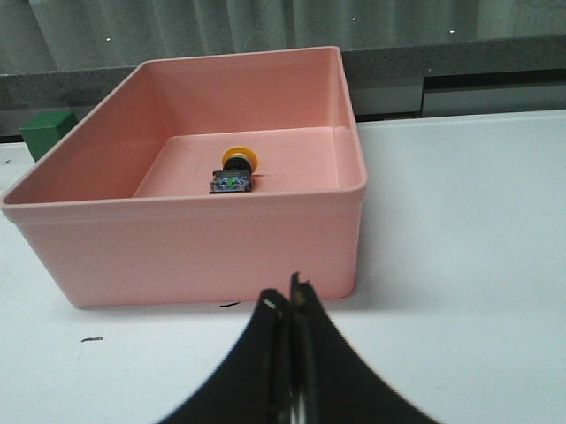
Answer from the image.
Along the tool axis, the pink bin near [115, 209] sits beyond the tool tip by 15.5 cm.
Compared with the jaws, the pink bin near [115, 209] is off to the left.
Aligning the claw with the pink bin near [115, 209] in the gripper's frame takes 10.7 cm left and 2.9 cm down.
